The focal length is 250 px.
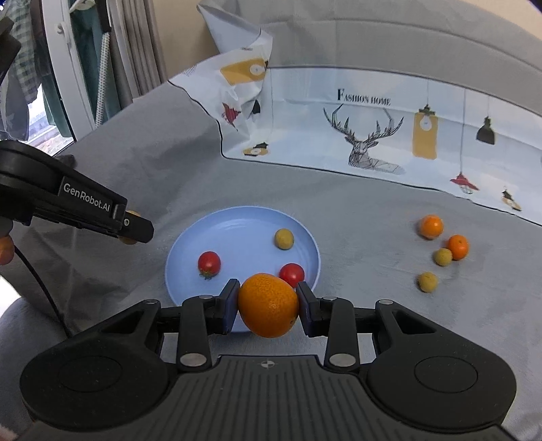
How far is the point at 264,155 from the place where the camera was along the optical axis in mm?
538

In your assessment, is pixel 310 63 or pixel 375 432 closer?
pixel 375 432

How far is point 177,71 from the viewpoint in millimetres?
827

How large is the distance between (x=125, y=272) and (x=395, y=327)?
0.348 metres

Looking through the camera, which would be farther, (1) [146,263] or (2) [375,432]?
(1) [146,263]

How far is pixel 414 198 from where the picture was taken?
0.403 m

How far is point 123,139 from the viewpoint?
1.089 ft

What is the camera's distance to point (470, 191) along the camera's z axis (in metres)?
0.403

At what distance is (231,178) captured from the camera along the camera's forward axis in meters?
0.480

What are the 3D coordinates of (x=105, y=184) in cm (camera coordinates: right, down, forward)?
(-22.2, -5.8, 29.0)

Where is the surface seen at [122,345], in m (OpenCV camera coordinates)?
(-0.041, 0.033, 0.057)

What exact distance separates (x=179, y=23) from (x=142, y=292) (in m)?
0.948

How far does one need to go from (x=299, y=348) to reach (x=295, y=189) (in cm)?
27.8

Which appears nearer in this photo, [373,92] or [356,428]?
[356,428]

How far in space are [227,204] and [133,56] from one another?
2.441 ft

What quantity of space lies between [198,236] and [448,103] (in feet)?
1.925

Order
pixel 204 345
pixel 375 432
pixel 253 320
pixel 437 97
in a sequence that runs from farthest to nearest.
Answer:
pixel 437 97, pixel 253 320, pixel 204 345, pixel 375 432

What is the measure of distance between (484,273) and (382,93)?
0.427 meters

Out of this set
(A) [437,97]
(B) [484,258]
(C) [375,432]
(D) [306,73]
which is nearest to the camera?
(C) [375,432]

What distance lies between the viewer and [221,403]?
43mm

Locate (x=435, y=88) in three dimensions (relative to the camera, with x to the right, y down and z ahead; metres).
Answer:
(0.371, -0.310, 0.412)

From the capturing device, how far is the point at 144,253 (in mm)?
341

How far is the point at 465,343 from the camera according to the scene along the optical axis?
5.3 cm
